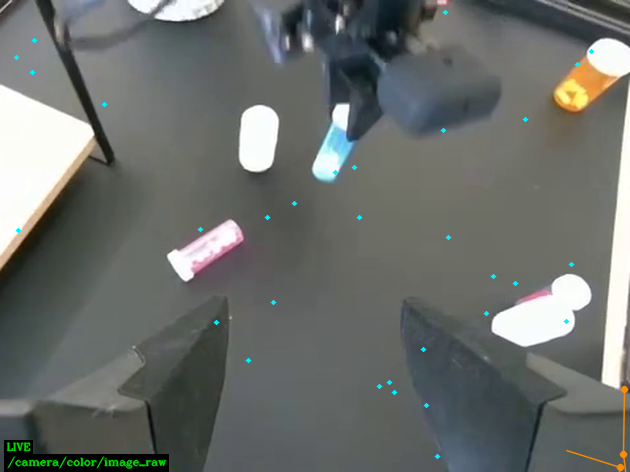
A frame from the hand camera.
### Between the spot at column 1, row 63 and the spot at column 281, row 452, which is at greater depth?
That would be the spot at column 1, row 63.

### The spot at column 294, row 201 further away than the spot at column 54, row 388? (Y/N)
Y.

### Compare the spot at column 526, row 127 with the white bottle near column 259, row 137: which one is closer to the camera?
Should be the white bottle near column 259, row 137.

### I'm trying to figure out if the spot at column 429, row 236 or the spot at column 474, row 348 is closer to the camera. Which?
The closer one is the spot at column 474, row 348.

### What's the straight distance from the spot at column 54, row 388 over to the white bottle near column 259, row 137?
I get 26.0cm.

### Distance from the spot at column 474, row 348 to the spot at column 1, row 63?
Roughly 52.4cm.

